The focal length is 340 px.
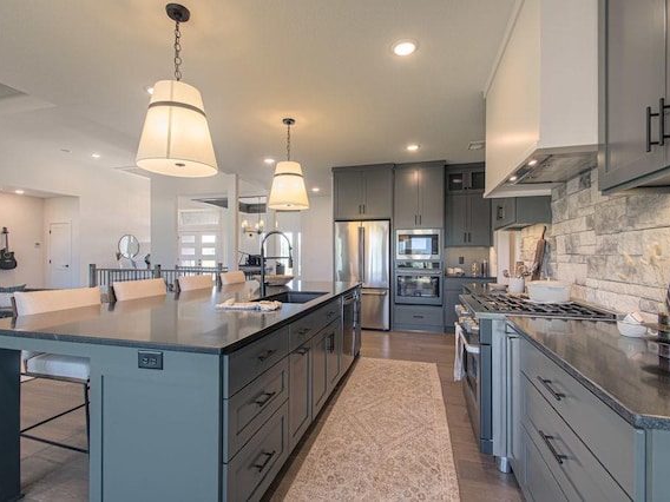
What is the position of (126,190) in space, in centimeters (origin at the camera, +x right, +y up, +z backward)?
(-504, 147, -834)

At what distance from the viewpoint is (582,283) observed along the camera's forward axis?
7.63 ft

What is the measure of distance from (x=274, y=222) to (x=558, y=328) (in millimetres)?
9030

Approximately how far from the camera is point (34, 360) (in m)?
1.88

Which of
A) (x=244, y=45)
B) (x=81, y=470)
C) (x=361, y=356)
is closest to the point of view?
(x=81, y=470)

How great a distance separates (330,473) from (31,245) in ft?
28.1

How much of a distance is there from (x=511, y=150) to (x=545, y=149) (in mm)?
497

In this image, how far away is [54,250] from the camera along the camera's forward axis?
7.47 m

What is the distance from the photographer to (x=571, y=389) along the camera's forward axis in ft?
3.63

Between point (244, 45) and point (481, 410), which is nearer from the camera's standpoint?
point (481, 410)

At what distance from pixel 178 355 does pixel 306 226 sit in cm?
752

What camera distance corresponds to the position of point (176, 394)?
4.29 feet

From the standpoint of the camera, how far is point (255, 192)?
348 inches

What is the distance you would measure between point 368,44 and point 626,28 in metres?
1.52

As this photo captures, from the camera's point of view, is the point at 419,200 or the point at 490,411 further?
the point at 419,200

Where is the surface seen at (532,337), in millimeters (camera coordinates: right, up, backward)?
(832, -365, -1445)

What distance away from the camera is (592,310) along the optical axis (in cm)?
194

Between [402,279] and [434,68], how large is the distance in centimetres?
341

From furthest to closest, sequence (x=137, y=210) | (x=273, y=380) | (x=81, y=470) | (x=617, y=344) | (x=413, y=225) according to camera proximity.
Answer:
(x=137, y=210) → (x=413, y=225) → (x=81, y=470) → (x=273, y=380) → (x=617, y=344)

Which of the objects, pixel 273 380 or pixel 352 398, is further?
pixel 352 398

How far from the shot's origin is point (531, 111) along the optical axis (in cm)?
177

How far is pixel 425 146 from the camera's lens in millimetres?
4668

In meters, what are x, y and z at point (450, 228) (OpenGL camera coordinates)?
(1.89, 0.38, -5.64)
